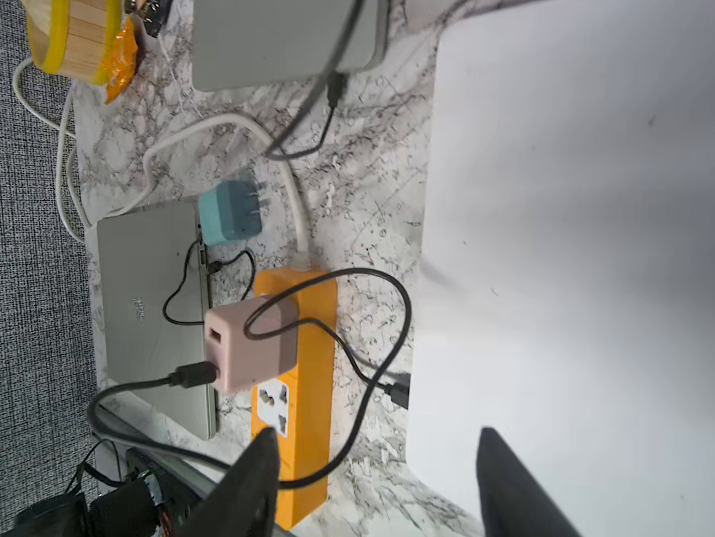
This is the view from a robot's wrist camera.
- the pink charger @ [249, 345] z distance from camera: 207 mm
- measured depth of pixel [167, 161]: 407 mm
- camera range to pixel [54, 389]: 683 mm
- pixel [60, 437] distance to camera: 691 mm
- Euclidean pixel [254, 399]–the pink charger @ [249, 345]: 82 mm
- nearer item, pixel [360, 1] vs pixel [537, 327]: pixel [537, 327]
